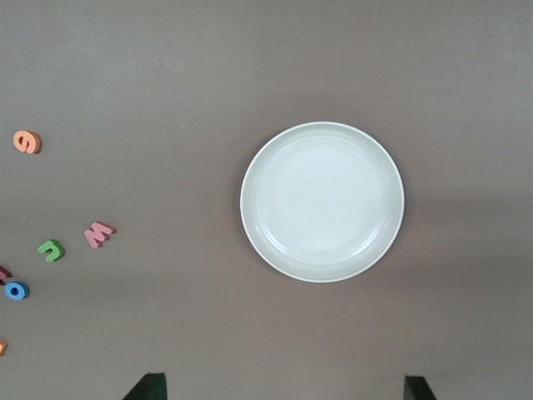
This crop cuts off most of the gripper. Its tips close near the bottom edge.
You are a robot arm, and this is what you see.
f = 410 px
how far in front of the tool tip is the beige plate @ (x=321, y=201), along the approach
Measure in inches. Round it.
14 inches

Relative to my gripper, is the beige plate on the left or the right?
Right

